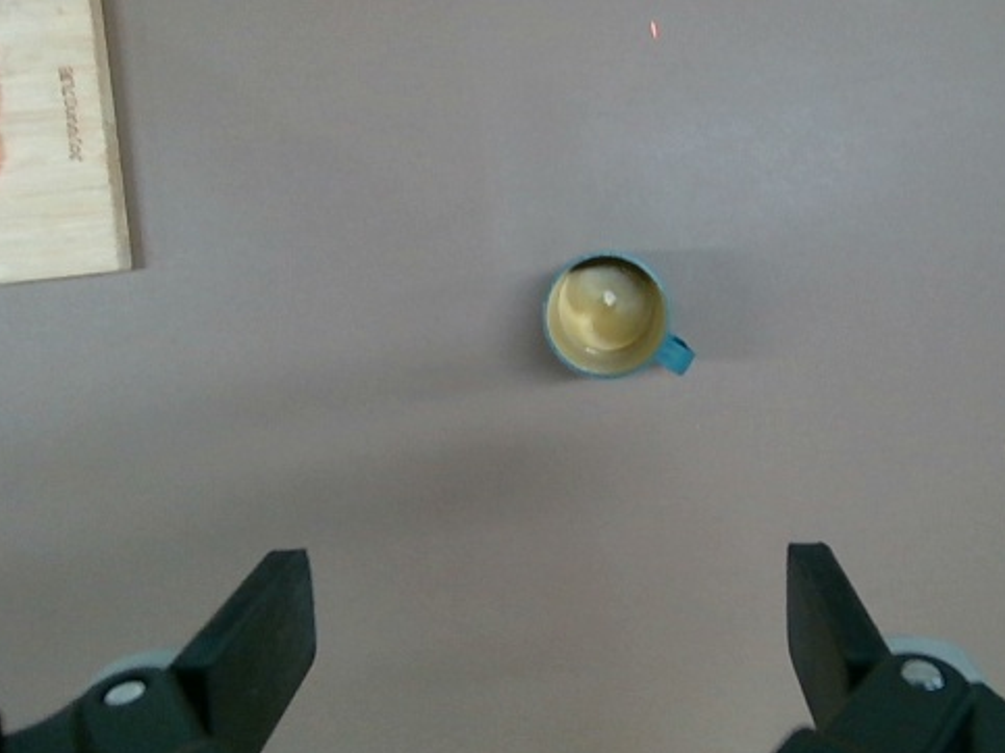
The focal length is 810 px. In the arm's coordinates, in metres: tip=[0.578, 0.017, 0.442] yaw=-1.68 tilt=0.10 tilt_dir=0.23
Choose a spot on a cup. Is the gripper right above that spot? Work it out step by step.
Cup: pixel (606, 304)
Going straight down, the gripper lands at: (604, 335)
Offset right in the image ≈ 0.002 m
Offset up in the image ≈ 0.022 m
Image right, in the arm's axes = (cos(yaw), sin(yaw)) = (cos(-1.68), sin(-1.68)) = (-0.109, -0.994)
Image up, in the arm's axes = (-sin(yaw), cos(yaw)) = (0.994, -0.109)
Move = offset right × image right + offset up × image up = 0.002 × (-0.109, -0.994) + 0.022 × (0.994, -0.109) = (0.022, -0.004) m
Goal = tip + move = (0.578, 0.017) + (0.022, -0.004) = (0.600, 0.013) m
Length of the move = √(0.022² + (-0.004)²) = 0.022 m
Lined up (within 0.02 m)? 0.022 ≥ 0.02, so no
